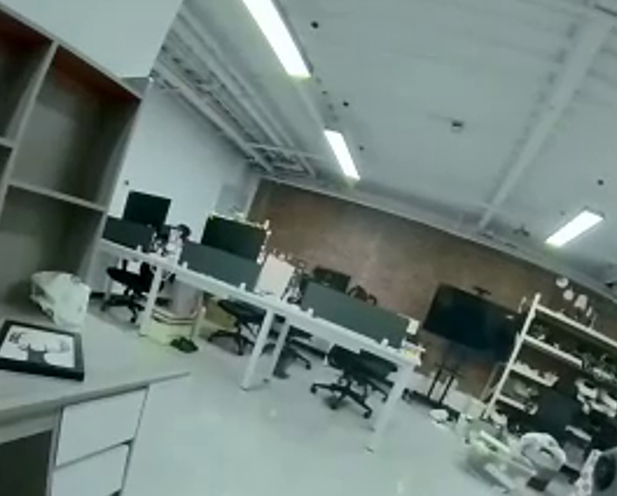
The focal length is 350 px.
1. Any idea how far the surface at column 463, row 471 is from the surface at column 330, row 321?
Looks like 1.76 metres.
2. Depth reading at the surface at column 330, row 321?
It's roughly 2.64 metres from the lens.
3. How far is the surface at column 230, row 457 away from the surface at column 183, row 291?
About 2.05 metres.
